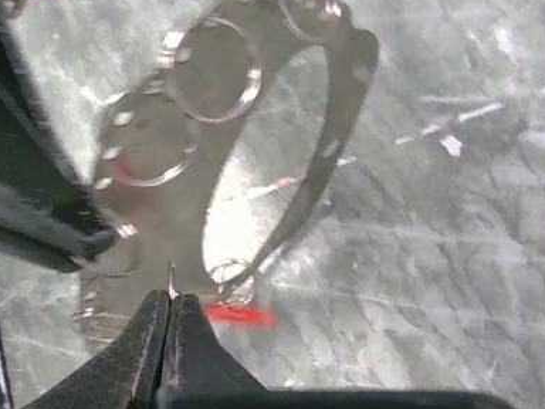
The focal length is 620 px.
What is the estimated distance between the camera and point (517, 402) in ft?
0.766

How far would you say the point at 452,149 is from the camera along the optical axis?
251 mm

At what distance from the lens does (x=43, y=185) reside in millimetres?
130

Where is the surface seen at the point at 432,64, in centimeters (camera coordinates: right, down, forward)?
(6.2, -5.5, 25.7)

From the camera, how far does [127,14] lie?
317 millimetres

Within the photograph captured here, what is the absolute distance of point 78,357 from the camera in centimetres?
30.9

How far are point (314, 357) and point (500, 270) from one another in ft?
0.266

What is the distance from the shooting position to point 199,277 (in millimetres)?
290

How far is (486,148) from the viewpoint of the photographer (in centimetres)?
24.6

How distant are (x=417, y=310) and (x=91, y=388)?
0.186 meters

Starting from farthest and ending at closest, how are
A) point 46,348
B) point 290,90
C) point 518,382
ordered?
1. point 46,348
2. point 290,90
3. point 518,382

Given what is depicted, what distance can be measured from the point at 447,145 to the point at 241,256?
0.323 feet

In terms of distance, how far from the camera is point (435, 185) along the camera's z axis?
252 millimetres

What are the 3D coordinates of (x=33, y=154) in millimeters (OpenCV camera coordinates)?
(-55, -12, 136)

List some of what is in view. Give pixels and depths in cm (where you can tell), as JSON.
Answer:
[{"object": "keyring", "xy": [327, 134]}, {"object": "keys", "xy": [240, 313], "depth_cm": 27.7}]

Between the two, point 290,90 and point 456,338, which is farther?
point 290,90

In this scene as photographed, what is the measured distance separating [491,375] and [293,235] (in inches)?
3.73

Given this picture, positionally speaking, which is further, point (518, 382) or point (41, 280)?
point (41, 280)
